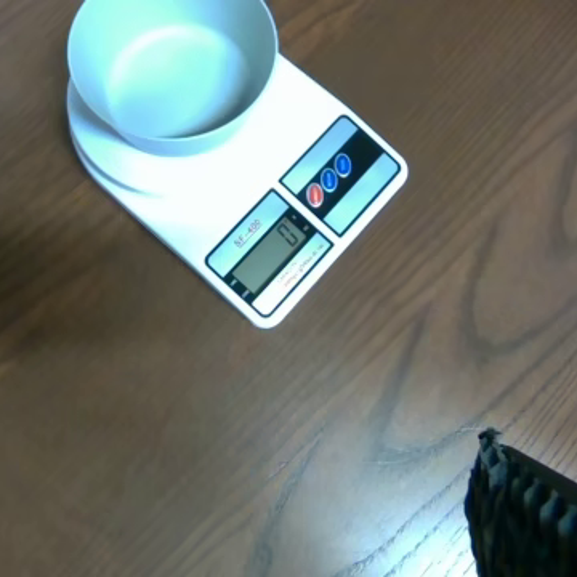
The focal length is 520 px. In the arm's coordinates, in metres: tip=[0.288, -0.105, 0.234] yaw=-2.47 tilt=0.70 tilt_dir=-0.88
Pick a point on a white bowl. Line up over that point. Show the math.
White bowl: at (172, 58)
Spot straight below the gripper: (231, 435)
Error right in the picture ≈ -0.042 m
Error up in the picture ≈ 0.240 m
Picture right, in the arm's axes = (cos(yaw), sin(yaw)) = (cos(-2.47), sin(-2.47)) = (-0.783, -0.622)
Picture up, in the arm's axes = (-sin(yaw), cos(yaw)) = (0.622, -0.783)
Move = error right × picture right + error up × picture up = -0.042 × (-0.783, -0.622) + 0.240 × (0.622, -0.783) = (0.182, -0.162) m
New position = tip + move = (0.288, -0.105) + (0.182, -0.162) = (0.470, -0.267) m
Distance to move = √(0.182² + (-0.162)²) = 0.244 m
Lined up already (within 0.02 m)? 0.244 ≥ 0.02, so no
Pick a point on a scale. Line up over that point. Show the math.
Scale: at (258, 207)
Spot straight below the gripper: (231, 435)
Error right in the picture ≈ 0.016 m
Error up in the picture ≈ 0.144 m
Picture right, in the arm's axes = (cos(yaw), sin(yaw)) = (cos(-2.47), sin(-2.47)) = (-0.783, -0.622)
Picture up, in the arm's axes = (-sin(yaw), cos(yaw)) = (0.622, -0.783)
Move = error right × picture right + error up × picture up = 0.016 × (-0.783, -0.622) + 0.144 × (0.622, -0.783) = (0.077, -0.123) m
New position = tip + move = (0.288, -0.105) + (0.077, -0.123) = (0.365, -0.228) m
Distance to move = √(0.077² + (-0.123)²) = 0.145 m
Lined up already (within 0.02 m)? 0.145 ≥ 0.02, so no
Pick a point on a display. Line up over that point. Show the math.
Display: at (282, 241)
Spot straight below the gripper: (231, 435)
Error right in the picture ≈ 0.032 m
Error up in the picture ≈ 0.123 m
Picture right, in the arm's axes = (cos(yaw), sin(yaw)) = (cos(-2.47), sin(-2.47)) = (-0.783, -0.622)
Picture up, in the arm's axes = (-sin(yaw), cos(yaw)) = (0.622, -0.783)
Move = error right × picture right + error up × picture up = 0.032 × (-0.783, -0.622) + 0.123 × (0.622, -0.783) = (0.051, -0.116) m
New position = tip + move = (0.288, -0.105) + (0.051, -0.116) = (0.339, -0.221) m
Distance to move = √(0.051² + (-0.116)²) = 0.127 m
Lined up already (within 0.02 m)? 0.127 ≥ 0.02, so no
